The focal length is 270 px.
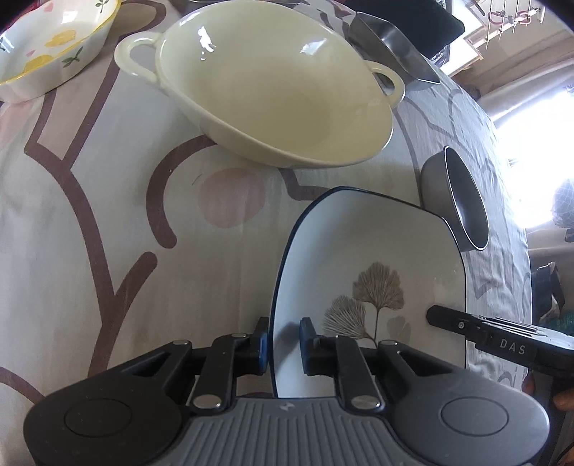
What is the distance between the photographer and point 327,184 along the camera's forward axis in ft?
0.69

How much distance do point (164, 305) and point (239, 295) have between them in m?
0.05

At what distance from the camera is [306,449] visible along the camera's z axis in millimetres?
45

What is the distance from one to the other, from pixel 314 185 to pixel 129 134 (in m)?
0.15

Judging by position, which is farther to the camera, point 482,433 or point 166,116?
point 166,116

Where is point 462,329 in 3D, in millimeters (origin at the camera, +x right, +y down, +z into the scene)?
(144, 55, 180)

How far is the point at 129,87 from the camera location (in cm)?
15.1

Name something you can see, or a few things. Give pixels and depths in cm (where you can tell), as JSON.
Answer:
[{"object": "square white plate", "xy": [370, 272], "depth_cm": 19.8}, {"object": "steel tray", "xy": [390, 50]}, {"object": "cream two-handled bowl", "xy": [273, 97], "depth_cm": 20.2}, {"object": "patterned cloth", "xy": [89, 222], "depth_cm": 13.3}, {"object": "round steel bowl", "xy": [455, 200]}, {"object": "flowered dish", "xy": [46, 46]}]

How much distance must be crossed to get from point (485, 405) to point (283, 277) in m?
0.11

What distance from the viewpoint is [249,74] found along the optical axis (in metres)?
0.19

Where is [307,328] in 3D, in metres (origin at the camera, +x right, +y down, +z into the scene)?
(0.010, 0.031, 0.123)

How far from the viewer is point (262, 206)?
0.18m

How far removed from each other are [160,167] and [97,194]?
47mm

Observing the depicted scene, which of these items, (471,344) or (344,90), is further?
(471,344)

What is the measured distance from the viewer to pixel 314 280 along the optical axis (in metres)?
0.17

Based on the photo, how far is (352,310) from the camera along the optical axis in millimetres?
192

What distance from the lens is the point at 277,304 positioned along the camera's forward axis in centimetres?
13.5
